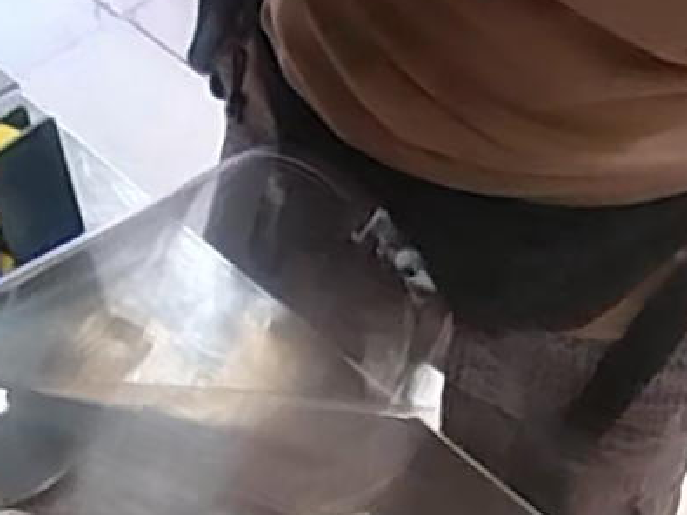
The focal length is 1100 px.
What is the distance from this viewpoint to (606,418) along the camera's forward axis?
1.936ft

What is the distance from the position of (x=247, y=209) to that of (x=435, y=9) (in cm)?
31.8

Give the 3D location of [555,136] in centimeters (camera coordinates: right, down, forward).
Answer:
(7.7, -4.4, 40.2)

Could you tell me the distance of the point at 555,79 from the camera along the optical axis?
1.209ft

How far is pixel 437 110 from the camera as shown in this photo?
1.331ft

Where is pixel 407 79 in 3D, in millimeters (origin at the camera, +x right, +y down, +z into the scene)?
(23, -64, 397)

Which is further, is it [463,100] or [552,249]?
[552,249]

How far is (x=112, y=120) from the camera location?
1.784 metres

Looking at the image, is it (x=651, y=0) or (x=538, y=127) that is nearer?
(x=651, y=0)

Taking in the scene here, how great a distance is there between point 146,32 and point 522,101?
151.5 cm

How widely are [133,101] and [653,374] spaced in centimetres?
135.7

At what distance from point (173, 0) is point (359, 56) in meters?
1.490

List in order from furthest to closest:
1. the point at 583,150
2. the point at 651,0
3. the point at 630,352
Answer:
the point at 630,352
the point at 583,150
the point at 651,0

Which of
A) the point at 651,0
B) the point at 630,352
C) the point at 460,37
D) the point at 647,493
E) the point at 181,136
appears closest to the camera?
the point at 651,0

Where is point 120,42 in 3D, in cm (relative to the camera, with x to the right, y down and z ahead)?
(-37.0, -35.7, 181.0)

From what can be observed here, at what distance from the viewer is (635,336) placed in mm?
562

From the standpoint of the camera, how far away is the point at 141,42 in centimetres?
180.7

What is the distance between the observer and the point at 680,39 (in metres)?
0.309

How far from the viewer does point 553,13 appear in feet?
1.125

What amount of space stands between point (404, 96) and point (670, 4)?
13.3 cm

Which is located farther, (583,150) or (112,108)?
(112,108)

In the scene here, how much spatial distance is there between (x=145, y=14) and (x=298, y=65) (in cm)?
142.9

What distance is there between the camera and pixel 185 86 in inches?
69.75
